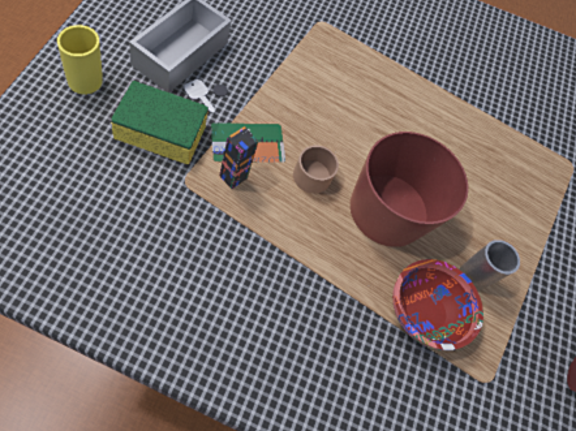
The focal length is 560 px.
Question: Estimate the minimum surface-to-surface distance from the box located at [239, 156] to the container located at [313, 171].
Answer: About 5.4 centimeters

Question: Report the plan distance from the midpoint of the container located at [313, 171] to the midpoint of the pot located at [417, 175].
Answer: About 9.6 centimeters

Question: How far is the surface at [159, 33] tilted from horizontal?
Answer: About 88°

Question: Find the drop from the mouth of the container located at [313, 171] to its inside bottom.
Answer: About 3.0 centimeters

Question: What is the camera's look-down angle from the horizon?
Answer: About 62°

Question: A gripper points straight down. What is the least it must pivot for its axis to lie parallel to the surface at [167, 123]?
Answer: About 90°

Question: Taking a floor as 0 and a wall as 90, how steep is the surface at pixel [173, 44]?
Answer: About 1°

